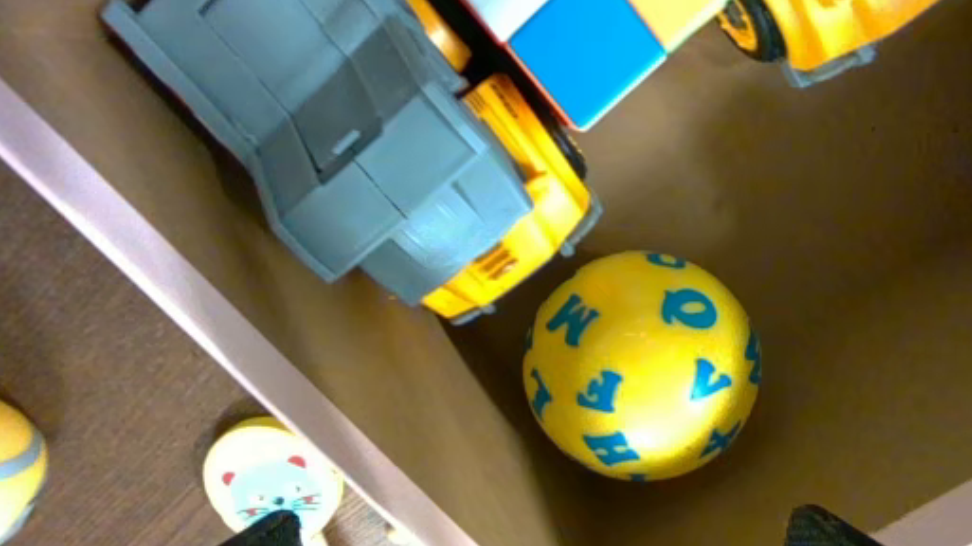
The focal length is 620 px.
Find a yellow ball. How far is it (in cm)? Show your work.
Position in the image: (639, 344)
Edges: (561, 285), (724, 449)
Span in pixels = sqrt((724 - 561)**2 + (449 - 285)**2) = 231 px
Real span ~ 6.3 cm
Depth = focal length * real span / span in pixels = 620 * 6.3 / 231 = 16.9 cm
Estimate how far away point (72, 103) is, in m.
0.102
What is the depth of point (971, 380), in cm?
15.4
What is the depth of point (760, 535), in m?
0.155
